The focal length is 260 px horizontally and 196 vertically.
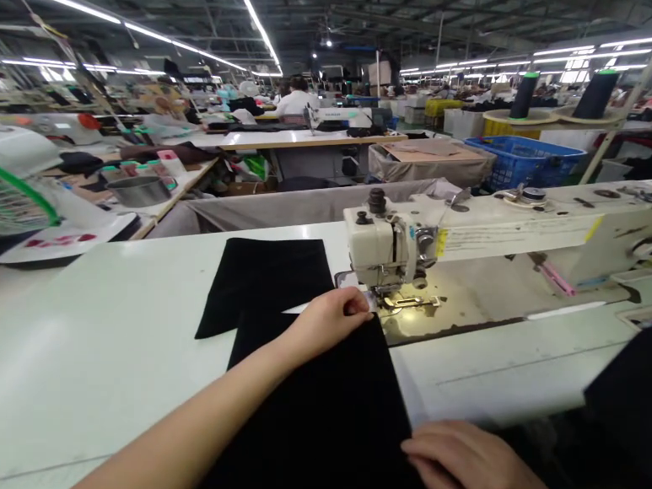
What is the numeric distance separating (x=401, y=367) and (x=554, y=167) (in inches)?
65.50

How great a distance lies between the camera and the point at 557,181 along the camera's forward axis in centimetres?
136.9

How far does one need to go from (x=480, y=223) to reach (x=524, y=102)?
45.0 centimetres

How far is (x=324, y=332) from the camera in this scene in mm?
332

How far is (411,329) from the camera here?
14.80 inches

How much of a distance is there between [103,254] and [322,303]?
1.982 ft

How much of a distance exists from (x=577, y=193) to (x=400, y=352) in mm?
365

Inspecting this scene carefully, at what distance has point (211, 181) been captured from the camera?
1.685 m

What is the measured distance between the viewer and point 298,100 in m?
2.459

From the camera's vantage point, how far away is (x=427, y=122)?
5.449 m

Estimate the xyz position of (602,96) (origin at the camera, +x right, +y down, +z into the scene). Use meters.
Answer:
(0.545, -0.391, 0.374)

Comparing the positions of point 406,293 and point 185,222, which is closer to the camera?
point 406,293

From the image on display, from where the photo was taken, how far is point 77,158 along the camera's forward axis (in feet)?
4.723

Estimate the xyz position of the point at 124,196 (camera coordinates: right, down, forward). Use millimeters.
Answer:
(-648, -221, 1033)

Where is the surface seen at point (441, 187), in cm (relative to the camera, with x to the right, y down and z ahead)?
(46.4, -30.7, 97.8)

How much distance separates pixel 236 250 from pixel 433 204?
0.414 m

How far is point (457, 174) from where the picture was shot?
1.248 metres

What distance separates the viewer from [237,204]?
1058 millimetres

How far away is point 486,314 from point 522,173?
4.622 ft
